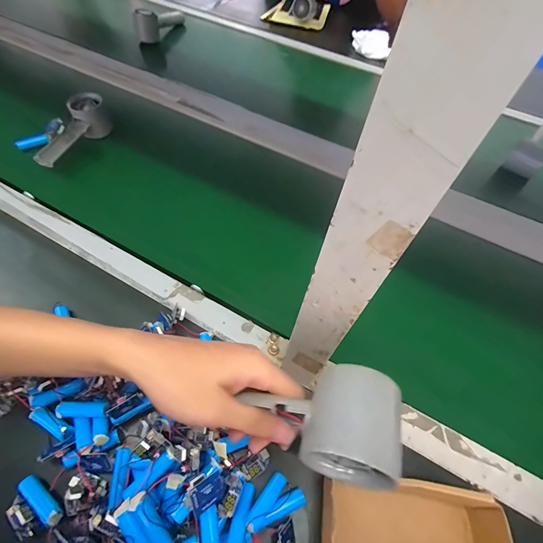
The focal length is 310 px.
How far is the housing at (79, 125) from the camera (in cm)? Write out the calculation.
Edge pixels: (33, 158), (107, 115)
True span ≈ 14.7 cm
Span in the image = √((107 - 33)² + (158 - 115)²) = 86 px
Distance from the camera = focal length × true span / span in the image = 310 × 14.7 / 86 = 53.0 cm
